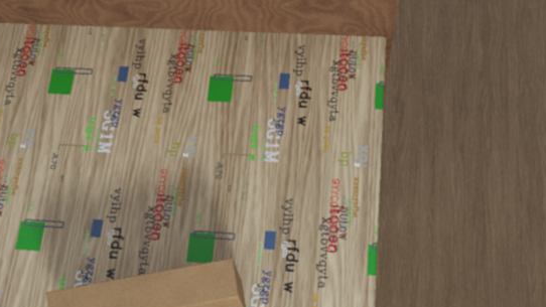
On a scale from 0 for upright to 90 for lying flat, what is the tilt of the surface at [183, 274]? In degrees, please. 90
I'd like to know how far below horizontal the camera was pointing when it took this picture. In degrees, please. 67
